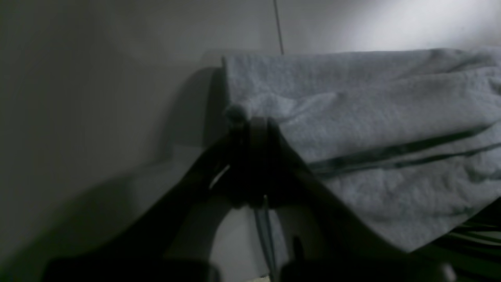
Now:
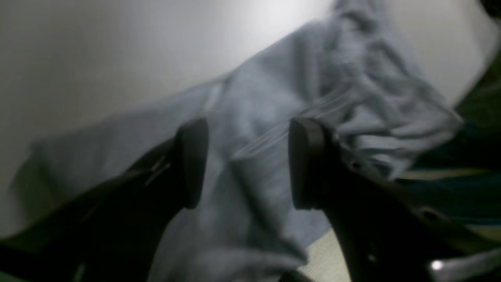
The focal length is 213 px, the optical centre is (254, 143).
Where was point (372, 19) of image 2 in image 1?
out of view
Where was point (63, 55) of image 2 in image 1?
out of view
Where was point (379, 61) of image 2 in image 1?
out of view
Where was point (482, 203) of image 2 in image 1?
out of view
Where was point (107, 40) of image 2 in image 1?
out of view
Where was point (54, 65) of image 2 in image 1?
out of view
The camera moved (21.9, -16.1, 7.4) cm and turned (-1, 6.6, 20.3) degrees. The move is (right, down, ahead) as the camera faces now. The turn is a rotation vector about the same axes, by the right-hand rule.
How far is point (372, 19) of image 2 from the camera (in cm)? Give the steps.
In image 1: out of view, so can't triangulate
Depth by eye ≈ 24.9 cm
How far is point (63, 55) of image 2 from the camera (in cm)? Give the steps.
In image 1: out of view, so can't triangulate
Depth by eye ≈ 16.7 cm
